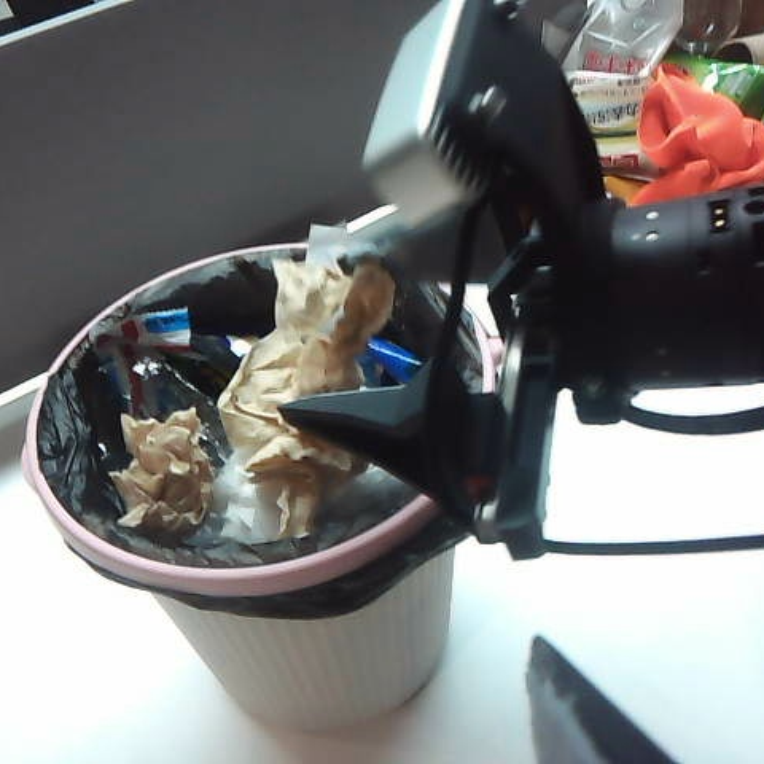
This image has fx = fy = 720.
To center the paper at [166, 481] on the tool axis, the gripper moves 64 millimeters left and 127 millimeters down.
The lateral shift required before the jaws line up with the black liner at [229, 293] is 50 millimeters left.
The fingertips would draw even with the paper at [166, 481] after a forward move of 212 millimeters.
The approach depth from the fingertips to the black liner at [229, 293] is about 373 millimeters.
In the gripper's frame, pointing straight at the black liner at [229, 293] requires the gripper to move down.
